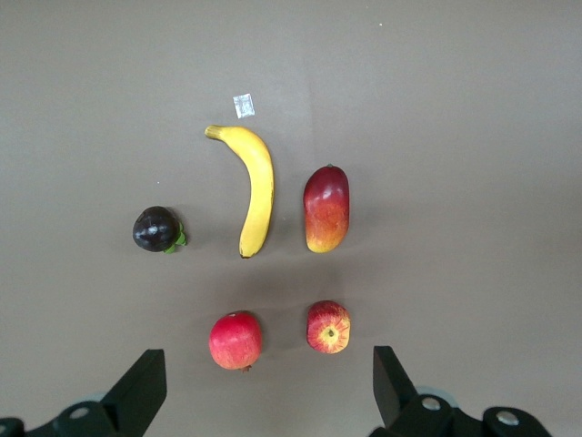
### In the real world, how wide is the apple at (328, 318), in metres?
0.059 metres

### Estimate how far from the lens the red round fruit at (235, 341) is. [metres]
About 0.487 metres.

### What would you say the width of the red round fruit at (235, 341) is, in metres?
Somewhere near 0.073 metres.

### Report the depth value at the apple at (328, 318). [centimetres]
It's about 49.2 centimetres away.

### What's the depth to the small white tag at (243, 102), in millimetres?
The camera is 487 millimetres from the small white tag at (243, 102).

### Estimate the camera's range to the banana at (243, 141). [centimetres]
About 47.0 centimetres.

